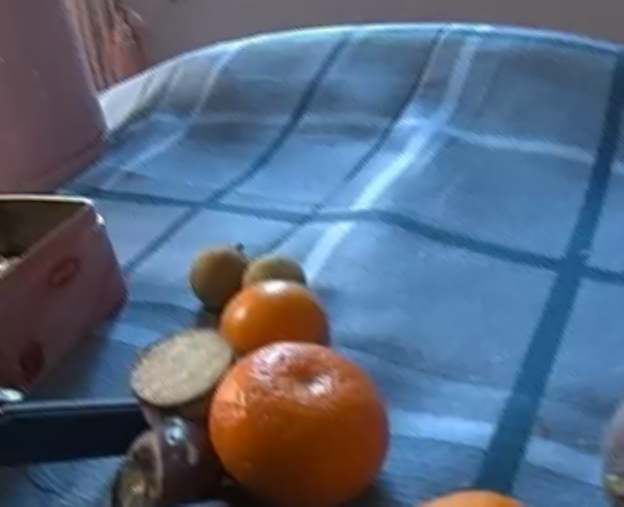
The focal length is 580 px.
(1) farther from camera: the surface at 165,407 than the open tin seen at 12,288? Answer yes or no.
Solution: No.
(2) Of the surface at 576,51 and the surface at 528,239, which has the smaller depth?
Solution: surface at 528,239
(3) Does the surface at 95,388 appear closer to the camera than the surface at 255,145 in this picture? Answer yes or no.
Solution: Yes.
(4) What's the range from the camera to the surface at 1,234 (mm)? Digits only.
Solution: 329
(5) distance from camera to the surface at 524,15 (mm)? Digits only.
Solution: 1564
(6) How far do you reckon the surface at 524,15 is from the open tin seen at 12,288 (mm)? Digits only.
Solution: 1698
